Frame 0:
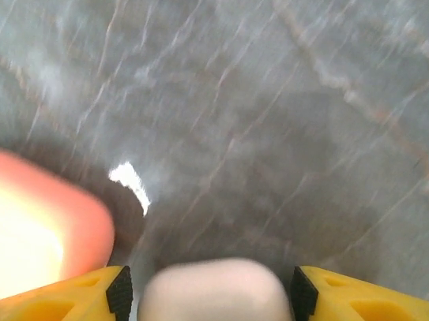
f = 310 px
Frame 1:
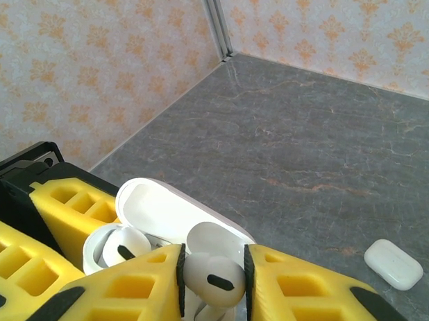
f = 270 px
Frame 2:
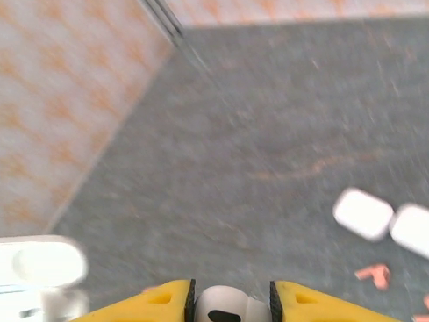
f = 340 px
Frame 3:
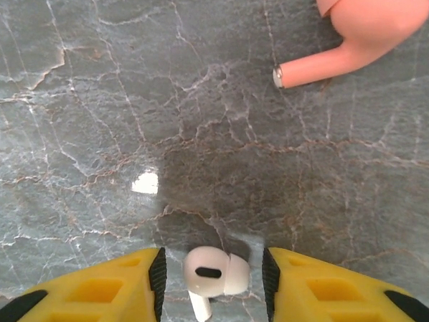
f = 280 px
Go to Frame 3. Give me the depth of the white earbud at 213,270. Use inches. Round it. Around 4 inches
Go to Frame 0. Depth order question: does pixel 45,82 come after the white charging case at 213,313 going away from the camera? Yes
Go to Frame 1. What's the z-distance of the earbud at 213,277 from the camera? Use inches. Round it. Around 3 inches
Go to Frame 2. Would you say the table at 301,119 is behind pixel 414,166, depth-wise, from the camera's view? Yes
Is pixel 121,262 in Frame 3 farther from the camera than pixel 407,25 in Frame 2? No
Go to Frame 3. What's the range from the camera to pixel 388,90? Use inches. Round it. Around 3 inches
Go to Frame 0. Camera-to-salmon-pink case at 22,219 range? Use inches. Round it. Around 3 inches
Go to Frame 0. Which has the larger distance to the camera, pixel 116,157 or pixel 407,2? Pixel 116,157
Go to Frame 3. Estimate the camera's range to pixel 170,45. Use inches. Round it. Around 3 inches
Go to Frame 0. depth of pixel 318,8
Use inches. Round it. Around 3 inches
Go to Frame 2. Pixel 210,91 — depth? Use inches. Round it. Around 25 inches
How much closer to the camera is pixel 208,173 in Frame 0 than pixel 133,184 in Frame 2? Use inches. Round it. 20 inches
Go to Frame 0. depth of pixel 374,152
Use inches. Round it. Around 3 inches
